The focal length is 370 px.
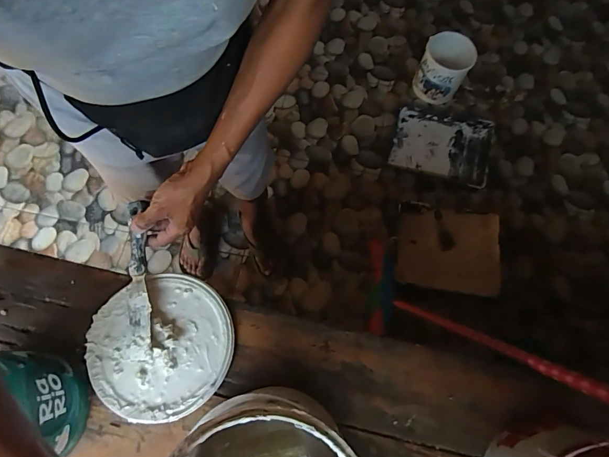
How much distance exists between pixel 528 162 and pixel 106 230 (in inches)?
64.60

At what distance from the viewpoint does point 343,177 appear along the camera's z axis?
1414 mm

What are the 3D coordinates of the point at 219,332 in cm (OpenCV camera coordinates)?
(-11.3, 13.9, 49.7)

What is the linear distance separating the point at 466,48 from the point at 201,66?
133.9 cm

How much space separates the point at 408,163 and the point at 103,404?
1.244m

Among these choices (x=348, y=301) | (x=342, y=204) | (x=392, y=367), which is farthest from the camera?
(x=342, y=204)

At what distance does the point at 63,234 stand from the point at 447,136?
1.466 metres

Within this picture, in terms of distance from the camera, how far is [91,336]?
48.5cm

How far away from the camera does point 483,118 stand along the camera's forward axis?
1.448 metres

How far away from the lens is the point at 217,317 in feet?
1.652

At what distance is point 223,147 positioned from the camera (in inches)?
16.89

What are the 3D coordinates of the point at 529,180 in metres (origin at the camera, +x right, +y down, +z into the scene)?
(0.907, -0.192, 1.471)

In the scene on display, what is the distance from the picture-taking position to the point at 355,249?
131.8 centimetres

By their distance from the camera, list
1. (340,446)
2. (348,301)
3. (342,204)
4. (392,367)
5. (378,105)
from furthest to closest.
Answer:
(378,105) → (342,204) → (348,301) → (392,367) → (340,446)

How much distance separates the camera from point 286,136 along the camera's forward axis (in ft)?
4.790

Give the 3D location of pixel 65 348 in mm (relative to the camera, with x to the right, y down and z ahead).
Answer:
(-304, 153, 479)

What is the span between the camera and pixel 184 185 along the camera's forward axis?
444 mm

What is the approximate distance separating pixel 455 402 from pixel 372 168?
3.495ft

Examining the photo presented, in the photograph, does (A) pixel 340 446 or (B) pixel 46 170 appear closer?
(A) pixel 340 446

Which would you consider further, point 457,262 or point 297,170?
point 297,170

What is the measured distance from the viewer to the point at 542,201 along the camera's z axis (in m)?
1.387

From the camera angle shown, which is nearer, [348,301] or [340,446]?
[340,446]

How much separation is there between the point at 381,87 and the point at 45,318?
1409 millimetres
